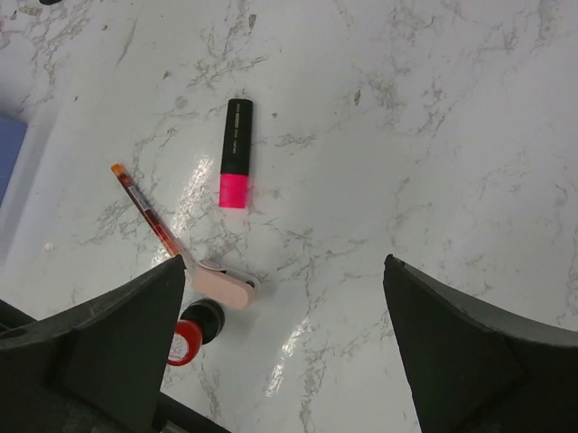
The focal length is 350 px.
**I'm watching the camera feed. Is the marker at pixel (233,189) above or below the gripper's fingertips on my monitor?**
Above

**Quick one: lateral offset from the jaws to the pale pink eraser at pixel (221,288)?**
Left: 57 millimetres

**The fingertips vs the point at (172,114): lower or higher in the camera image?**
Lower

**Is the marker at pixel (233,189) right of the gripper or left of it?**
Left

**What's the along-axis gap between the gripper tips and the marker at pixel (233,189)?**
158 millimetres

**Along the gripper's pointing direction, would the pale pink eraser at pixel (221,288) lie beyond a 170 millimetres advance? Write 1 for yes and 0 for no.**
0

